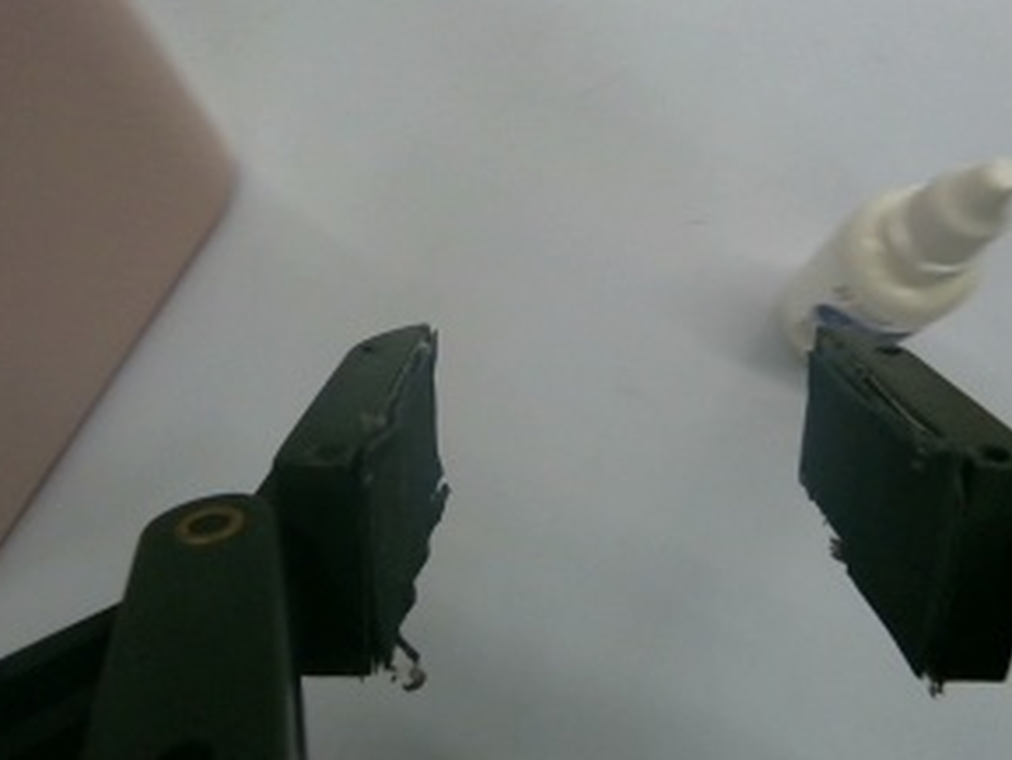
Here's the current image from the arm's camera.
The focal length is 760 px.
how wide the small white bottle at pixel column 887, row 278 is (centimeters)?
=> I'd estimate 2.8 centimeters.
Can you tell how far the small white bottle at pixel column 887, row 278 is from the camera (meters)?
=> Roughly 0.160 meters.
